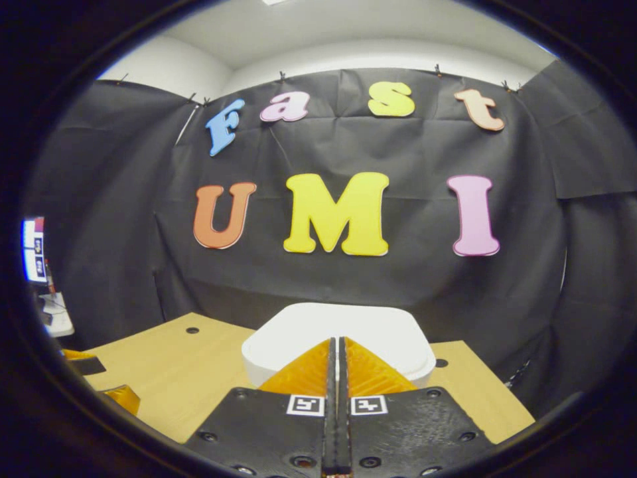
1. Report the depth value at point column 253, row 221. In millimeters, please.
It's roughly 761 millimeters from the lens.
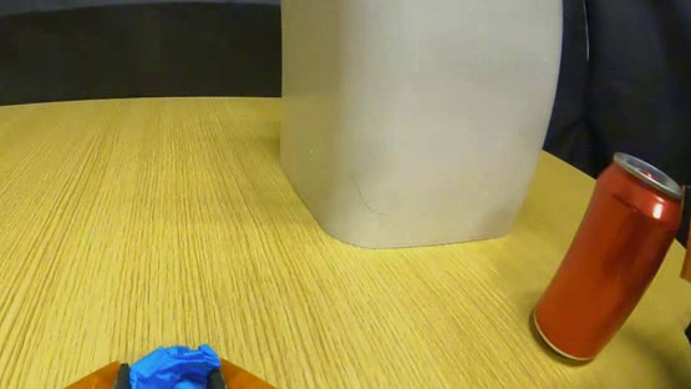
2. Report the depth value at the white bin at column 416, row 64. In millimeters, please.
It's roughly 201 millimeters from the lens.
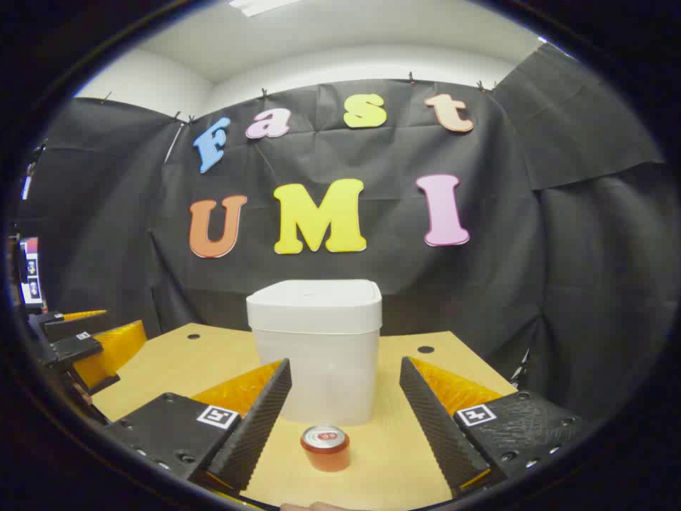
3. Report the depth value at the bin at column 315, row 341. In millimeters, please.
It's roughly 296 millimeters from the lens.
